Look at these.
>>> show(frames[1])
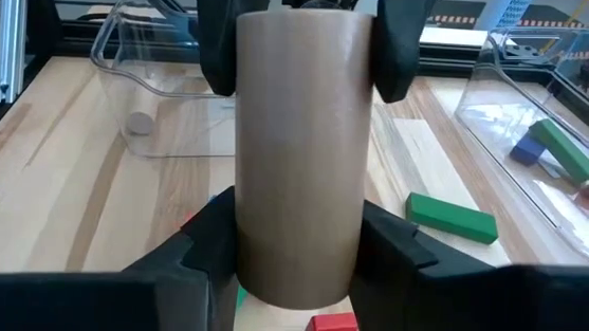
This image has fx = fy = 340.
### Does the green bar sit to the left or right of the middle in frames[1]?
Right

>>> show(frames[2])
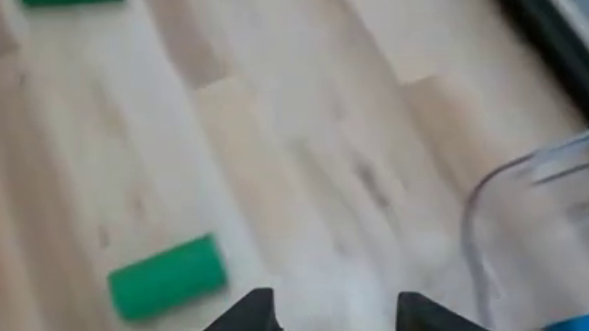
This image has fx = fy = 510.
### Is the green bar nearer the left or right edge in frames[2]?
Left

